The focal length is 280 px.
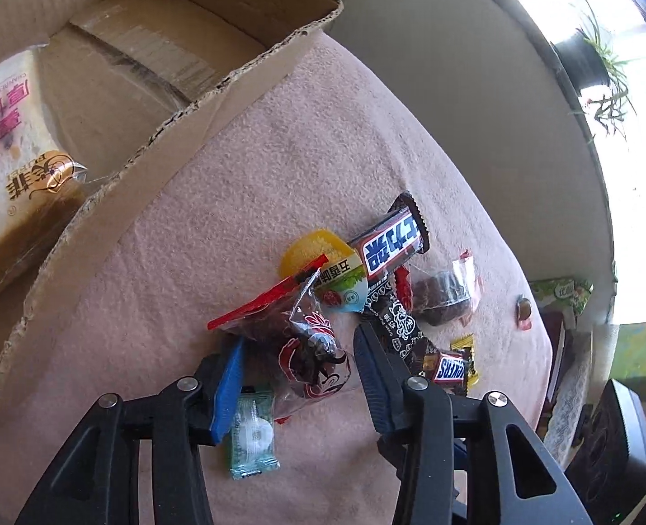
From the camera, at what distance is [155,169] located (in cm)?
6.9

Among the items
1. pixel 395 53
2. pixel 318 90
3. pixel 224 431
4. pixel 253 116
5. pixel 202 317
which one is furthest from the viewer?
pixel 395 53

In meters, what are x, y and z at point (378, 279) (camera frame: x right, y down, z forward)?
(0.029, 0.009, 0.141)

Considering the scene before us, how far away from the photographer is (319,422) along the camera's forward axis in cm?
13.2

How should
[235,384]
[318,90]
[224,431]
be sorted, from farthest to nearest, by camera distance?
[318,90] > [235,384] > [224,431]

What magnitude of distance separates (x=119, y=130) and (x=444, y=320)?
21.8 centimetres

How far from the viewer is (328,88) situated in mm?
167

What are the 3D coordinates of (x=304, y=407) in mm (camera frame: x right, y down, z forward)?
(-8, 75, 130)

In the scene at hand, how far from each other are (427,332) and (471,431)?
0.125 m

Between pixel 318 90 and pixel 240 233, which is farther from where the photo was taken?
pixel 318 90

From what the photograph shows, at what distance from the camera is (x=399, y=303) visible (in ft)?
0.519

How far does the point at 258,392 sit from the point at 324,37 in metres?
0.256

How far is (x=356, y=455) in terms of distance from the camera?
14.1 centimetres

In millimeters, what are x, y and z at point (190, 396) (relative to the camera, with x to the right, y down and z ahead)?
(-39, 40, 69)

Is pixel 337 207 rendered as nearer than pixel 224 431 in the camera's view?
No

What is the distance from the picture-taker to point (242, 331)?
4.11 inches

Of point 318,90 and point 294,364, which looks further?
point 318,90

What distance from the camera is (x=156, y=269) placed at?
0.102 m

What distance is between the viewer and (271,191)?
0.136 metres

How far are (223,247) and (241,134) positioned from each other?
6.3cm

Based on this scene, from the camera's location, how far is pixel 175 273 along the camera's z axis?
0.107 metres

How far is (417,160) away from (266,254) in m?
0.150

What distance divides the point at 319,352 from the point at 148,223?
0.090 metres
